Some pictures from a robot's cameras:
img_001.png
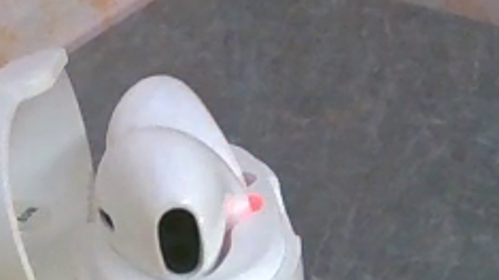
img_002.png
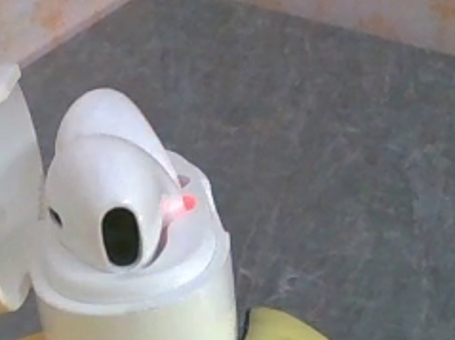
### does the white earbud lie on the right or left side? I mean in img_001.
left

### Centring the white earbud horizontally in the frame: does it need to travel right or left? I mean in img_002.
right

